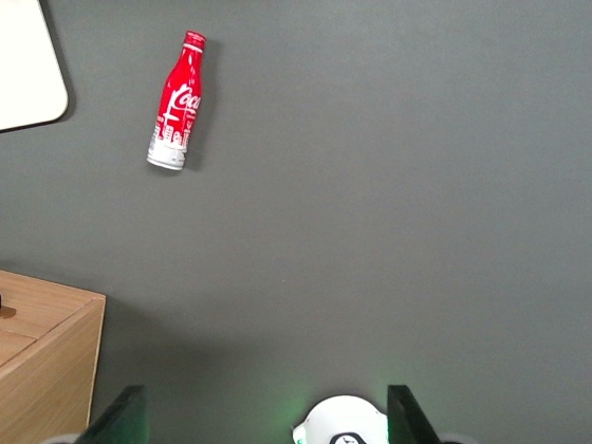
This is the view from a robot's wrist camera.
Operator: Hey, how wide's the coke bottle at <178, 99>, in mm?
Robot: roughly 51 millimeters
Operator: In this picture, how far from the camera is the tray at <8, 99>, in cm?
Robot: roughly 60.0 centimeters
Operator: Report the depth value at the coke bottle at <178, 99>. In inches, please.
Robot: roughly 21.3 inches
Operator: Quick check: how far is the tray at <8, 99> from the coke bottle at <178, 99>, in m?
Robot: roughly 0.276 meters
